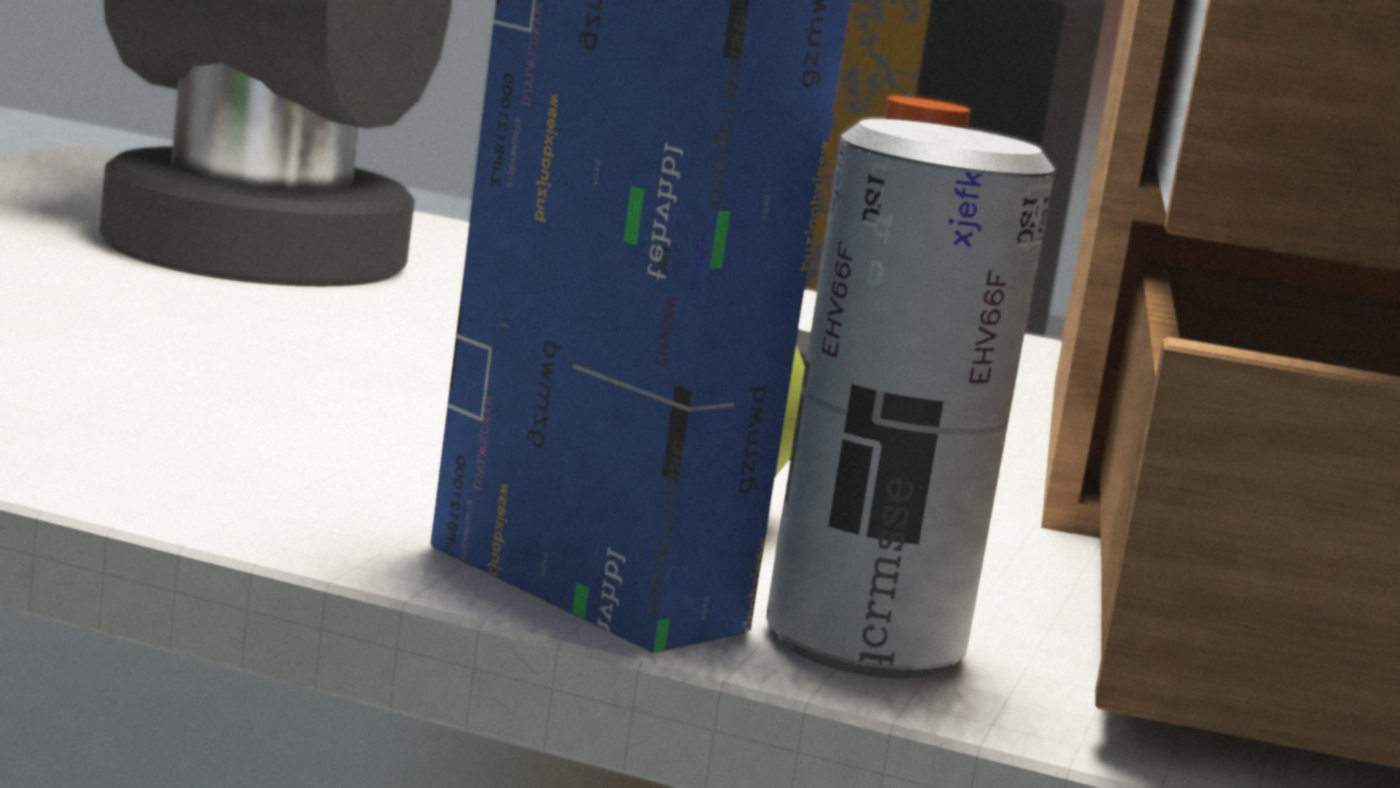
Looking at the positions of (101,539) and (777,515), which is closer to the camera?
(101,539)

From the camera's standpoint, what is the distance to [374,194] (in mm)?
952

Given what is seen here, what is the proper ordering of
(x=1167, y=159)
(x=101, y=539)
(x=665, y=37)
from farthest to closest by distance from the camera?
(x=1167, y=159) → (x=101, y=539) → (x=665, y=37)

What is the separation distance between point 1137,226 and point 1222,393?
0.43 meters

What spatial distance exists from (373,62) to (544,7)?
1.191ft

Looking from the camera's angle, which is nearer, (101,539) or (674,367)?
(674,367)

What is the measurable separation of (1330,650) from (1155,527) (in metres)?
0.05

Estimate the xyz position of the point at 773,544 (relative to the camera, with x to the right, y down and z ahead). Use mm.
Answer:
(22, 44, 669)

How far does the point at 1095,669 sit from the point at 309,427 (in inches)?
10.39

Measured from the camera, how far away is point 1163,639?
532 mm

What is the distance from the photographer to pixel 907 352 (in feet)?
1.80

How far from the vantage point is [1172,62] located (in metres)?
0.78

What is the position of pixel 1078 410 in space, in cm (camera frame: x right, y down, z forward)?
(11.9, 0.5, 71.8)

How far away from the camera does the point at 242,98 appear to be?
36.21 inches

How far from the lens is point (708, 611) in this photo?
57.5 cm

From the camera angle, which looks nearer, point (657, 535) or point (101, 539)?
point (657, 535)

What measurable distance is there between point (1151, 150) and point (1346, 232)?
0.23 meters

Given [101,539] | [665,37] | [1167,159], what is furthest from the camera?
[1167,159]

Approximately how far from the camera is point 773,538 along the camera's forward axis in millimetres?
675

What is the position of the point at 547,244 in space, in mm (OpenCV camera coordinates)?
(-39, -38, 580)

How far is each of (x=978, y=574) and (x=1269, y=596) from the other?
0.08m

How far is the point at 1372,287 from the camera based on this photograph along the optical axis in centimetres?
92.3

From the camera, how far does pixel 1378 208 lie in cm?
59.0
